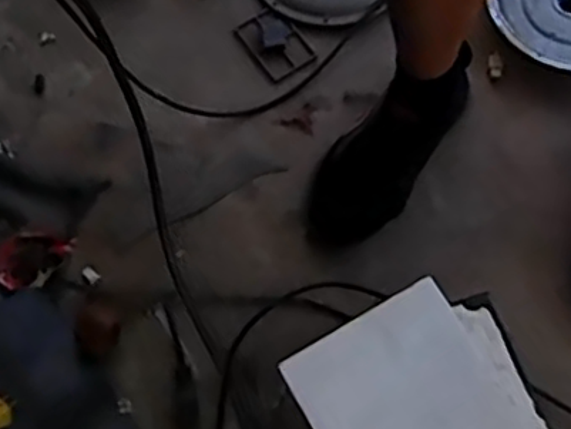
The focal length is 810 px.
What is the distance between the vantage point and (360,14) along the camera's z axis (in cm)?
101.2

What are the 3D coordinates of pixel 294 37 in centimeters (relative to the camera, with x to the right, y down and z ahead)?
(1.0, -21.8, 100.3)

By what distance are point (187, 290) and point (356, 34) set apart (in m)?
0.38

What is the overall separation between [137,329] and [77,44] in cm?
37.8

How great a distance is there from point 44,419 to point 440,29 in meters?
0.54

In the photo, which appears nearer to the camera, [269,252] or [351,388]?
[351,388]

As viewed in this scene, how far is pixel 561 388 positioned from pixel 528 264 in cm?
13.3

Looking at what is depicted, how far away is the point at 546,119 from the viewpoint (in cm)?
96.1

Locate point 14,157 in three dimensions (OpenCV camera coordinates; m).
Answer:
(-0.314, -0.066, 0.920)

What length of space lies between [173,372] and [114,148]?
10.78 inches

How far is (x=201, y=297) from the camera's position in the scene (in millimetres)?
877

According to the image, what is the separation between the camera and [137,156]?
0.94m

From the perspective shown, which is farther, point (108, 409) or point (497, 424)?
point (108, 409)

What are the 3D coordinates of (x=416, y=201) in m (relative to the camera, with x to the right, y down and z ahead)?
(0.149, -0.015, 0.942)

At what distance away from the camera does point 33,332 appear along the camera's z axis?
84.3cm

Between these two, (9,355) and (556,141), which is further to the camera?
(556,141)

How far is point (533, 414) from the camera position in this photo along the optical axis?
725 mm

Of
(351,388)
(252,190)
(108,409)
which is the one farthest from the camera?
(252,190)

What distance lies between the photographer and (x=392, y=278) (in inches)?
35.17

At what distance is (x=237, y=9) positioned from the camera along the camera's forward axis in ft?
3.41

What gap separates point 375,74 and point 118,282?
0.39 meters

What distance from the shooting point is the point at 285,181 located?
0.94 m

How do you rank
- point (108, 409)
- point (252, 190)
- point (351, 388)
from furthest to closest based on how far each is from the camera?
point (252, 190) → point (108, 409) → point (351, 388)
